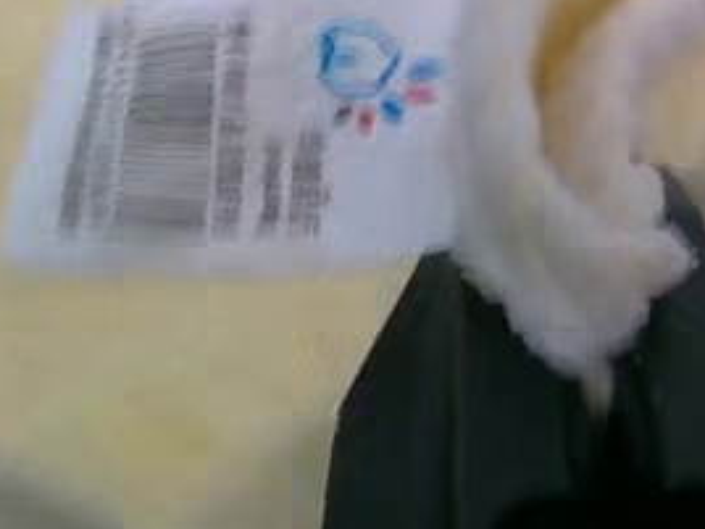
Pixel x=574, y=432 is how far from the camera? Tell me briefly.
The camera depth at pixel x=574, y=432 is 6.5 cm.
Measure the straight-line distance from pixel x=574, y=432 to pixel x=530, y=422. Tell me briefly.
The 3D distance between pixel x=574, y=432 and pixel x=530, y=422 comes to 0.4 cm.
How much distance separates the camera from pixel x=535, y=298? Tell me briefly.
The camera's distance to pixel x=535, y=298 comes out to 6.7 cm.
How far from the camera would you say pixel x=603, y=448 is? Answer in a sentence.
From the viewpoint of this photo, pixel x=603, y=448 is 6.7 cm away.
Depth to pixel x=603, y=351, please. Answer in a sentence.
From where the picture was taken, pixel x=603, y=351 is about 6.6 cm away.
Checking: how far is pixel x=587, y=335 from my camera right now? Tell me briefly.
Pixel x=587, y=335 lies at roughly 6.6 cm from the camera.
